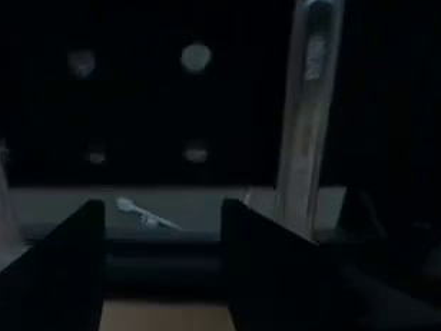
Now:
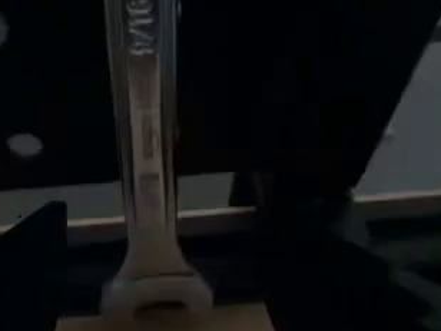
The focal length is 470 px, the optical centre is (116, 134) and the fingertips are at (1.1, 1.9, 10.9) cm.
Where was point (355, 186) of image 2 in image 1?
out of view
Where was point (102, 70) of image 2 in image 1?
[278, 92]
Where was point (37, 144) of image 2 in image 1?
[207, 150]
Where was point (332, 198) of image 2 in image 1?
[438, 221]
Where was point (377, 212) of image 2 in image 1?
out of view
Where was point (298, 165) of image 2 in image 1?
[410, 186]
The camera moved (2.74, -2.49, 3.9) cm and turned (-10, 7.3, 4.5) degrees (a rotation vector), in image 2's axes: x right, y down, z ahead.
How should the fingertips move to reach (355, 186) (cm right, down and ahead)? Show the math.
Match in image 1: out of view, so can't triangulate
Depth by eye ≈ 13.0 cm
Right of the camera = (x - centre x) · depth / focal length = (355 - 116) · 13.0 / 470 = 6.6 cm
Down from the camera = (y - centre y) · depth / focal length = (186 - 134) · 13.0 / 470 = 1.4 cm
From the fingertips = (right, down, depth) - fingertips = (6.6, 1.4, 13.0) - (1.1, 1.9, 10.9) = (5.5, -0.5, 2.1) cm
Between the fingers? no
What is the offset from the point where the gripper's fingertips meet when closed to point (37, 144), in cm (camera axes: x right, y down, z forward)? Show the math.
Match in image 1: (207, 150)
Lens distortion: small
Corrected for the turn = (207, 150) rotated by (10, -7.3, -4.5) degrees = (144, 63)
Shift in x = 144 - 37 = 107 px
Pixels from centre = 144 - 116 = 28 px
Depth = (focal length · move right - pixels from centre · move ahead) / shift = (470 · 2.74 - 28 · 3.9) / 107 = (1287.8 - 109.2) / 107 = 1178.6 / 107 = 11.0 cm
Right of the camera = (x - centre x) · depth / focal length = (37 - 116) · 11.0 / 470 = -1.8 cm
Down from the camera = (y - centre y) · depth / focal length = (144 - 134) · 11.0 / 470 = 0.2 cm
From the fingertips = (right, down, depth) - fingertips = (-1.8, 0.2, 11.0) - (1.1, 1.9, 10.9) = (-2.9, -1.7, 0.1) cm
Between the fingers? maybe
